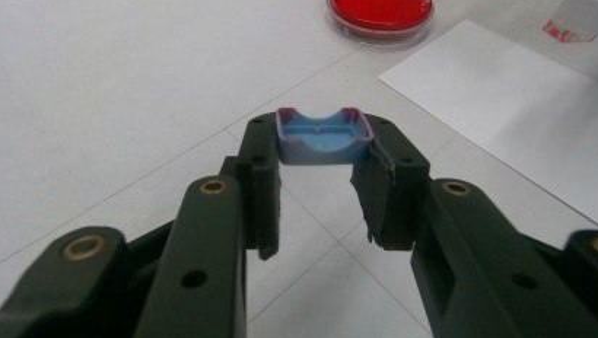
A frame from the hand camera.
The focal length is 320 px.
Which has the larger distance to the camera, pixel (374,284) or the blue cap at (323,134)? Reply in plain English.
Pixel (374,284) lies farther out.
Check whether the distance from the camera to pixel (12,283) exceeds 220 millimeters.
No.
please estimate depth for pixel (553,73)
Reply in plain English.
It's roughly 213 millimeters from the lens.
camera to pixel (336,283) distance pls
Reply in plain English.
It's 135 millimeters away.
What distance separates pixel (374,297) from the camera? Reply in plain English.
Roughly 132 millimeters from the viewpoint.
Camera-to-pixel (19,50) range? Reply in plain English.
Approximately 222 millimeters.
